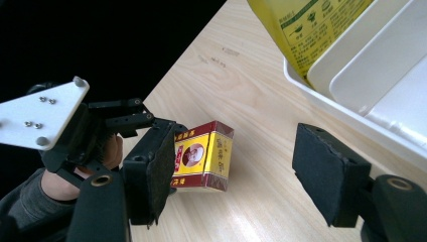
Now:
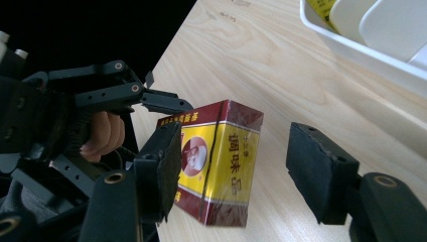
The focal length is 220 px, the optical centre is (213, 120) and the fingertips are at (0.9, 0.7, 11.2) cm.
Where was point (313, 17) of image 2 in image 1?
[294, 75]
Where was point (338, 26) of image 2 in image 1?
[314, 84]
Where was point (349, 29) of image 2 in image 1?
[322, 87]
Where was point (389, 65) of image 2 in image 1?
[351, 117]
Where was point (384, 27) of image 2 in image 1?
[347, 89]
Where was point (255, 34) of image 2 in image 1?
[243, 80]
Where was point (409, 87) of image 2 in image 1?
[367, 135]
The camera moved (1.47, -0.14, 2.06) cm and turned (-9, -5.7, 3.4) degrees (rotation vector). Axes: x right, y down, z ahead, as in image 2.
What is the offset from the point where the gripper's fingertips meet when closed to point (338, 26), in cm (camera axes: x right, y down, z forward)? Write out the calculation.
Match in image 1: (314, 84)
Lens distortion: small
With the camera's turn undone = (314, 84) rotated by (9, 5.7, -3.4) degrees = (343, 37)
Disparity in y = 37 − 26 = 11 px
Pixels from centre = 37 − 120 = -83 px
Depth = (focal length × move down − pixels from centre × move ahead) ÷ disparity = (220 × (-0.14) − (-83) × 2.06) ÷ 11 = (-30.8 − (-170.98)) ÷ 11 = 140.18 ÷ 11 = 12.7 cm
Right of the camera = (x − centre x) × depth ÷ focal length = (338 − 213) × 12.7 ÷ 220 = 7.2 cm
Down from the camera = (y − centre y) × depth ÷ focal length = (26 − 120) × 12.7 ÷ 220 = -5.4 cm
Offset = (right, down, depth) − fingertips = (7.2, -5.4, 12.7) − (0.9, 0.7, 11.2) = (6.3, -6.1, 1.5) cm
Between the fingers? no
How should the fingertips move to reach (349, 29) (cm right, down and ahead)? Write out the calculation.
Match in image 1: (322, 87)
Lens distortion: small
With the camera's turn undone = (322, 87) rotated by (9, 5.7, -3.4) degrees = (353, 40)
Disparity in y = 40 − 29 = 11 px
Pixels from centre = 40 − 120 = -80 px
Depth = (focal length × move down − pixels from centre × move ahead) ÷ disparity = (220 × (-0.14) − (-80) × 2.06) ÷ 11 = (-30.8 − (-164.8)) ÷ 11 = 134 ÷ 11 = 12.2 cm
Right of the camera ≈ 7.7 cm
Down from the camera ≈ -5.1 cm
Offset = (right, down, depth) − fingertips = (7.7, -5.1, 12.2) − (0.9, 0.7, 11.2) = (6.8, -5.8, 1.0) cm
Between the fingers? no
